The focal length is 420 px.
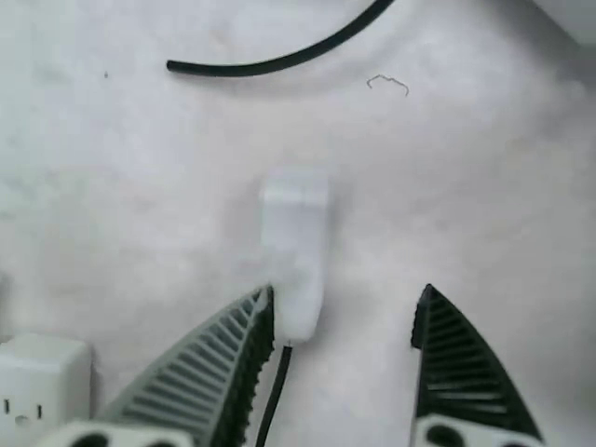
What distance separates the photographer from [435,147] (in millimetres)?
140

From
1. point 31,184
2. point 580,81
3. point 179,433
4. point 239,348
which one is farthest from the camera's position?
point 31,184

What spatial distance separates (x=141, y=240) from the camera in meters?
0.16

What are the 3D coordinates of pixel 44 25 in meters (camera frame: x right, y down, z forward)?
(-0.088, -0.069, 0.145)

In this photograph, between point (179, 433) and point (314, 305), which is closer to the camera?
point (179, 433)

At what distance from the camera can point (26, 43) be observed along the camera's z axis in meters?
0.15

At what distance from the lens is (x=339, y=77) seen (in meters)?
0.14

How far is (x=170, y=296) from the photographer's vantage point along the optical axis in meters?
0.16

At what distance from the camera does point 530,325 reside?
0.15 m

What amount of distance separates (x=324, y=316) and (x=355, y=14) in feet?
0.34

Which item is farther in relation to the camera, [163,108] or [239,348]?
[163,108]

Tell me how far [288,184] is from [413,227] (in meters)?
0.05

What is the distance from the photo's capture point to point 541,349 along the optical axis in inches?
5.82

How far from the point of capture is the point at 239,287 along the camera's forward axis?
0.16 metres

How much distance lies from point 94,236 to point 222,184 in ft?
0.17

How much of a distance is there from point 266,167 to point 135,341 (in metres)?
0.09

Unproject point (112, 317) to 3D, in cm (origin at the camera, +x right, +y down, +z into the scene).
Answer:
(-7.2, 3.6, 16.3)

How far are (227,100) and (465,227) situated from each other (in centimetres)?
9.2

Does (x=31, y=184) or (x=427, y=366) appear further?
(x=31, y=184)

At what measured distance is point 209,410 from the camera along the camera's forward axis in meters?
0.08

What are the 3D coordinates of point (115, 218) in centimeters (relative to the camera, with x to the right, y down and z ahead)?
(-6.8, -0.2, 15.5)

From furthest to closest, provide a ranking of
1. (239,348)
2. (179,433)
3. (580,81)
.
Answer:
(580,81) → (239,348) → (179,433)

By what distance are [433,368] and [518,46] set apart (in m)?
0.10
